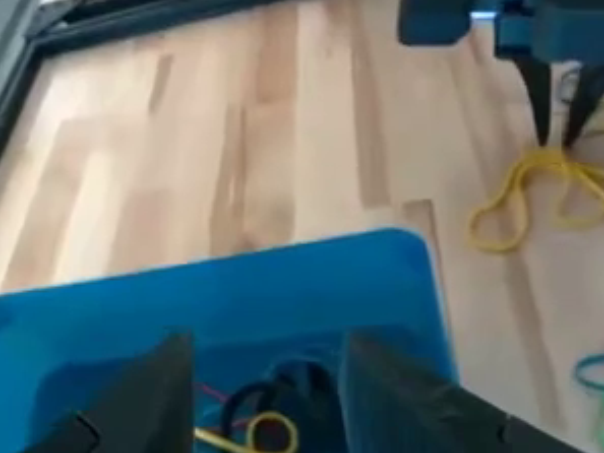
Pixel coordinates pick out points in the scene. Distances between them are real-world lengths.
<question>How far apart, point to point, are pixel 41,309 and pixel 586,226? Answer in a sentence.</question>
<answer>The distance from pixel 41,309 to pixel 586,226 is 310 millimeters.</answer>
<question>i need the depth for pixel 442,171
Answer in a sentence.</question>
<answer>The distance between the lens and pixel 442,171 is 440 millimeters.</answer>
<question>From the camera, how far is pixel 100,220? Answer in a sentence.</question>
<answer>Seen from the camera, pixel 100,220 lies at a depth of 481 millimeters.</answer>
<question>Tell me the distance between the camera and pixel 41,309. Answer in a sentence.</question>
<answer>The depth at pixel 41,309 is 362 millimeters.</answer>
